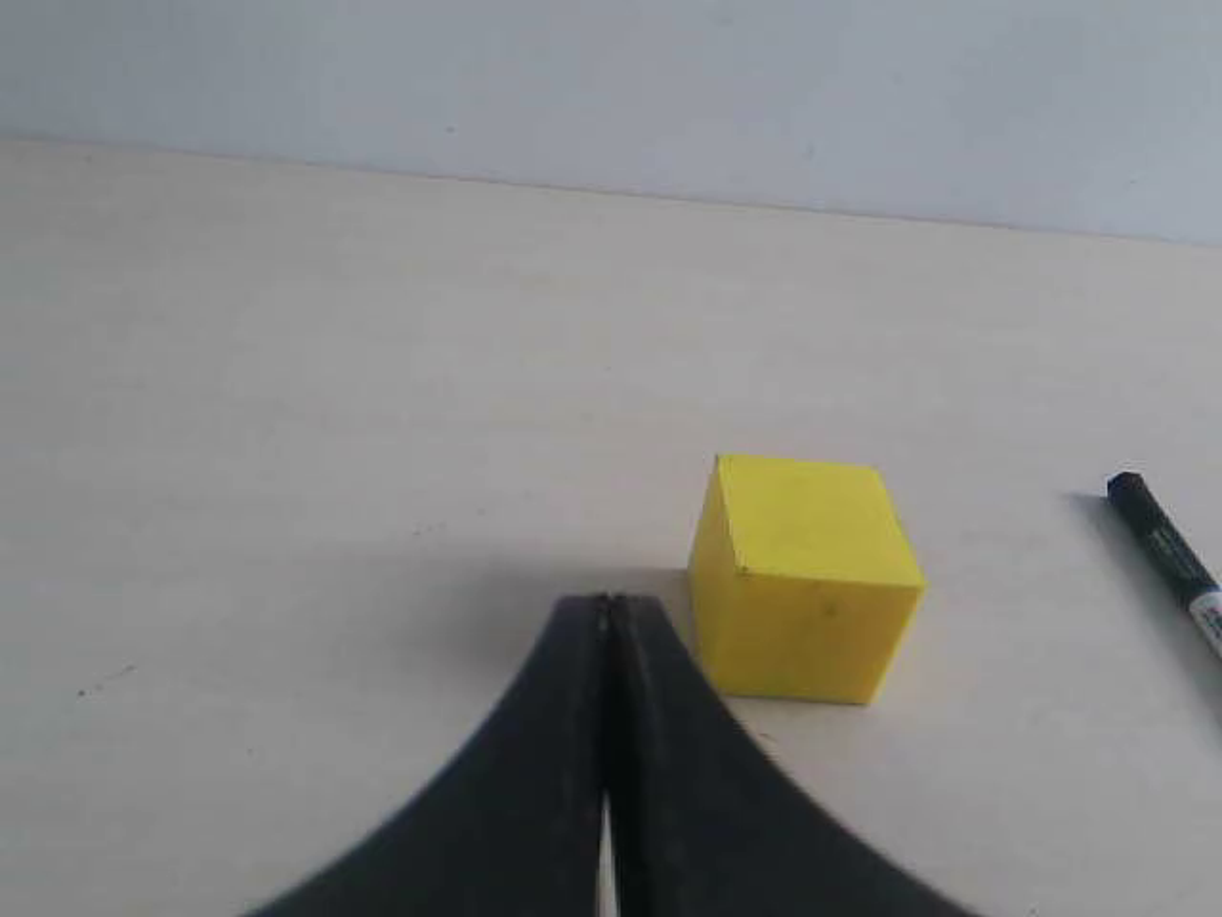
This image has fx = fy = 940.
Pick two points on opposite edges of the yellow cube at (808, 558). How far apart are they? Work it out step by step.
Actual size ≈ 8.2 cm
Edge pixels: (795, 697), (817, 464)
Apparent size = √((817 - 795)² + (697 - 464)²) = 234 px
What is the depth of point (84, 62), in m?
0.604
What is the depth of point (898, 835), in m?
0.292
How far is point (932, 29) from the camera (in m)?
0.636
